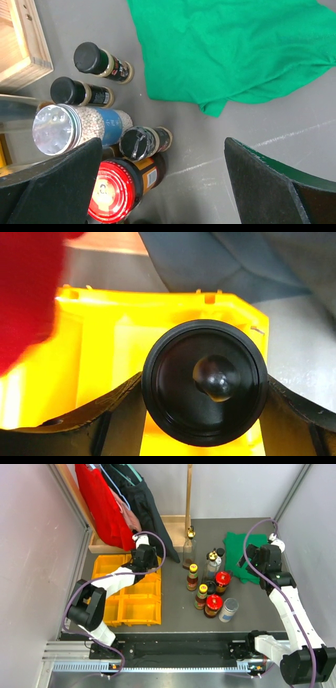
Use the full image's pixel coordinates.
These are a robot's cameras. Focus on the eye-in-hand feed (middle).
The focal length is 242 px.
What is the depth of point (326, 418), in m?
0.077
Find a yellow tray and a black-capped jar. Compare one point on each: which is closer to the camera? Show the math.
Yellow tray: at (92, 358), depth ~ 22.3 cm
Black-capped jar: at (204, 383), depth ~ 9.7 cm
Depths: 9.7 < 22.3
Answer: black-capped jar
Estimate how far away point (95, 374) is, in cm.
22.2
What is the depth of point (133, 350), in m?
0.227
